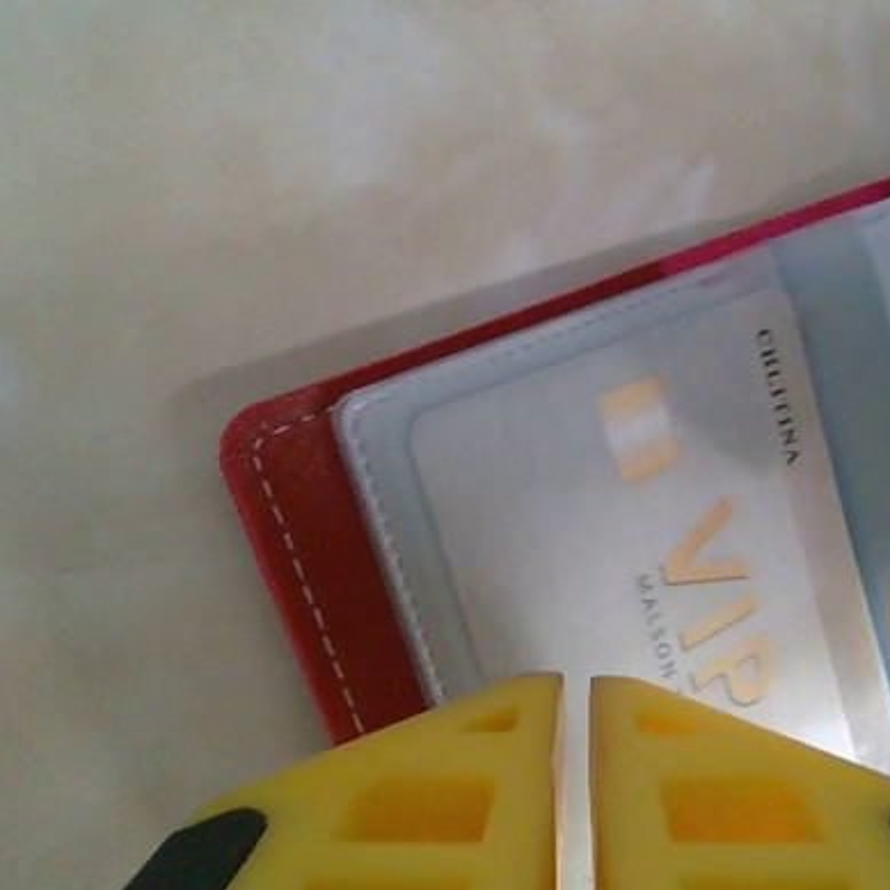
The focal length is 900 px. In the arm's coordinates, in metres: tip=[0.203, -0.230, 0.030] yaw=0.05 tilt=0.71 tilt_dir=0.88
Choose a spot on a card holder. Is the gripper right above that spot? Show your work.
Card holder: at (287, 545)
Spot straight below the gripper: (505, 680)
Gap right in the picture ≈ -0.027 m
Gap up in the picture ≈ 0.017 m
Picture right, in the arm's axes = (cos(yaw), sin(yaw)) = (cos(0.05), sin(0.05)) = (0.999, 0.050)
Picture up, in the arm's axes = (-sin(yaw), cos(yaw)) = (-0.050, 0.999)
Move = gap right * picture right + gap up * picture up = -0.027 * (0.999, 0.050) + 0.017 * (-0.050, 0.999) = (-0.028, 0.016) m
Target = tip + move = (0.203, -0.230) + (-0.028, 0.016) = (0.175, -0.214) m
Length of the move = sqrt((-0.028)^2 + 0.016^2) = 0.032 m
Lined up (within 0.02 m)? 0.032 >= 0.02, so no
